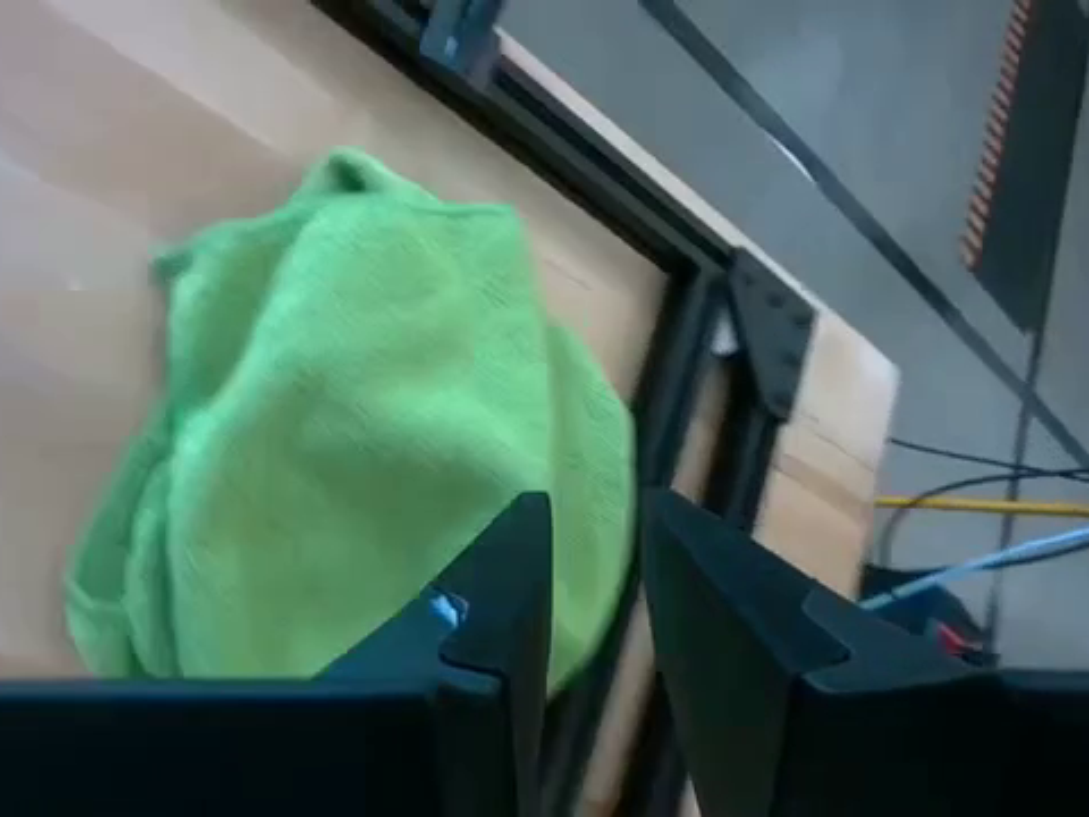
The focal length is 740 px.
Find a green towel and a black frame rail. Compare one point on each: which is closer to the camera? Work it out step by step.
Green towel: pixel (389, 398), depth ≈ 20.7 cm
Black frame rail: pixel (434, 37), depth ≈ 24.2 cm
Comparison: 20.7 < 24.2
Closer to the camera: green towel
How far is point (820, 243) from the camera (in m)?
1.848
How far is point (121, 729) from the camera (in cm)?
3.3
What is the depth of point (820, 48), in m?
1.901
